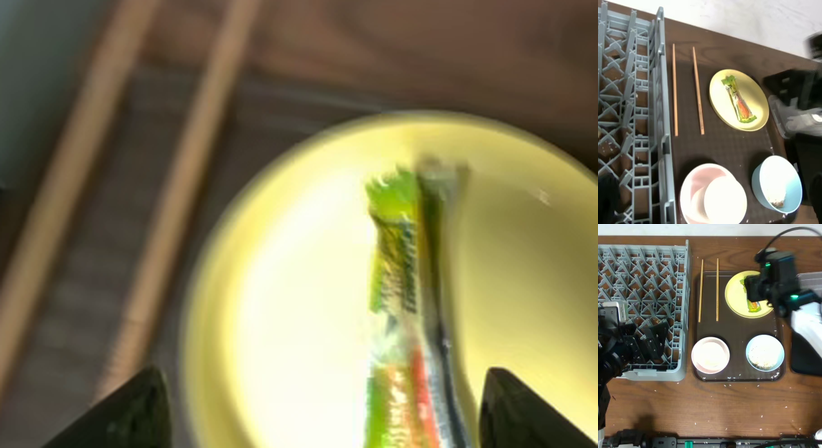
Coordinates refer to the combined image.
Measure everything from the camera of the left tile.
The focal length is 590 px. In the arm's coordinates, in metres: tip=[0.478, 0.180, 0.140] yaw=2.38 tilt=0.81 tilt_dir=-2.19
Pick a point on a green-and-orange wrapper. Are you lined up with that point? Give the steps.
Green-and-orange wrapper: pixel (412, 356)
Where the gripper would land if lowered vertically: (373, 427)
Gap right in the picture ~ 0.017 m
Gap up in the picture ~ 0.027 m
Picture right, in the arm's axes = (cos(yaw), sin(yaw)) = (cos(2.38), sin(2.38)) = (-0.724, 0.690)
Picture up, in the arm's axes = (-sin(yaw), cos(yaw)) = (-0.690, -0.724)
Move = gap right * picture right + gap up * picture up = 0.017 * (-0.724, 0.690) + 0.027 * (-0.690, -0.724) = (-0.031, -0.008) m
Goal = tip + move = (0.478, 0.180) + (-0.031, -0.008) = (0.447, 0.172) m
Distance to move = sqrt((-0.031)**2 + (-0.008)**2) = 0.032 m
Lined up (within 0.02 m)? 0.032 >= 0.02, so no
